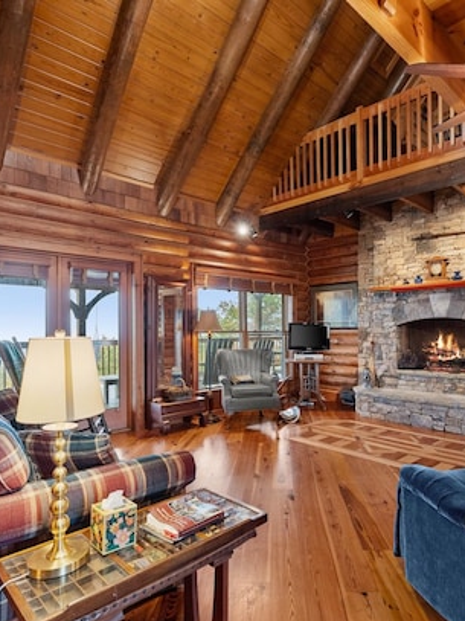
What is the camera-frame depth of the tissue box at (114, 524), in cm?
144.5
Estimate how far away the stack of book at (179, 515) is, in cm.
158.8
